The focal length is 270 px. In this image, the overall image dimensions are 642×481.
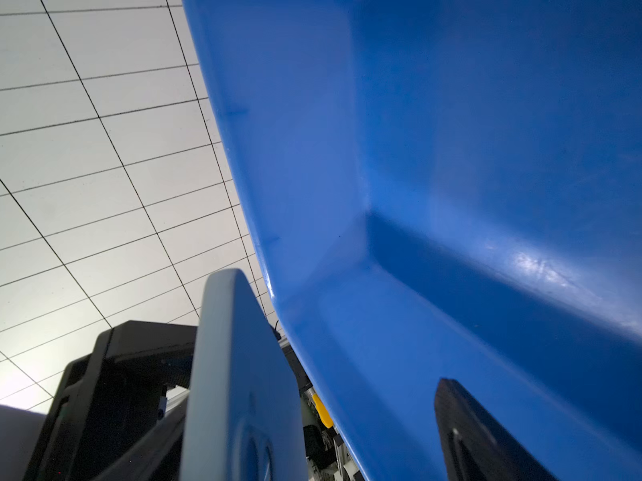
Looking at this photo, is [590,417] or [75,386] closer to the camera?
[75,386]

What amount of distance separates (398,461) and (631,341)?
141 mm

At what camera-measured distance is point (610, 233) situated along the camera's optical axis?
12.0cm

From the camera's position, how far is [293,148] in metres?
0.24

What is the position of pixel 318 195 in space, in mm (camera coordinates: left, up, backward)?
(2, 41, -264)

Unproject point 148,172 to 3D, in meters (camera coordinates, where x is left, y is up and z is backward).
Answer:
(0.354, 0.130, -0.570)

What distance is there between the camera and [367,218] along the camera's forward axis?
0.967 feet

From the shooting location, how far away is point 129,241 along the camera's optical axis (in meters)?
0.60

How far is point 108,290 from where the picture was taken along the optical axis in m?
0.62

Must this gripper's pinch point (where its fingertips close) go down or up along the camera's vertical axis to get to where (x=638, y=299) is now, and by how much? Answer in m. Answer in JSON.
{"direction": "up", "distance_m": 0.026}

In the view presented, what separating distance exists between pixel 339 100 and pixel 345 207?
0.10 m

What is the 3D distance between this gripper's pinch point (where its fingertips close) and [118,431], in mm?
102

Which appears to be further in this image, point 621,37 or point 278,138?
point 278,138

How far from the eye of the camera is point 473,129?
0.16 metres

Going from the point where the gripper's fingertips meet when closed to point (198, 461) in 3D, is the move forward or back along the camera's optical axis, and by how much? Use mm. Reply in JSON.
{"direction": "back", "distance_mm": 36}

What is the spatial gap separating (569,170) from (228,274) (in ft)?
0.53

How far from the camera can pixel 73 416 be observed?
0.12m

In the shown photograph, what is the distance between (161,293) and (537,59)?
769mm

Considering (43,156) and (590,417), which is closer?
(590,417)

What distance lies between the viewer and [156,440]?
6.5 centimetres

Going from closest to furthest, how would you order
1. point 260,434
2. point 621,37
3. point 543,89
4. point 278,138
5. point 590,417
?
point 260,434, point 621,37, point 543,89, point 590,417, point 278,138

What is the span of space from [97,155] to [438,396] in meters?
0.66

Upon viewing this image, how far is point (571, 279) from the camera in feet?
0.46

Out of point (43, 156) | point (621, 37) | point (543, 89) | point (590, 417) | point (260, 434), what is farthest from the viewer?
point (43, 156)

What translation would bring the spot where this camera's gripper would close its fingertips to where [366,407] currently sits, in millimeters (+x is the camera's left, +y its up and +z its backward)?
(-31, -67, -107)

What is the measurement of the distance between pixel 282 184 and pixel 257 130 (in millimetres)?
47

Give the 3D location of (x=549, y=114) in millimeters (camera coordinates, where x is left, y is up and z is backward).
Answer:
(-111, 57, -127)
